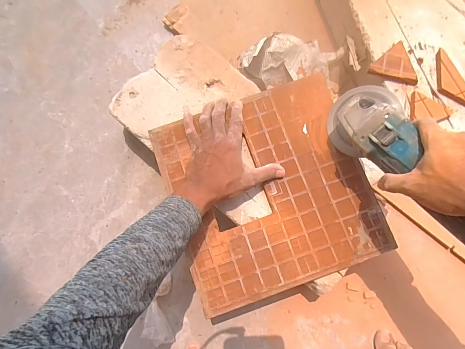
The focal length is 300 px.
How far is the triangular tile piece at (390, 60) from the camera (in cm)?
49.4
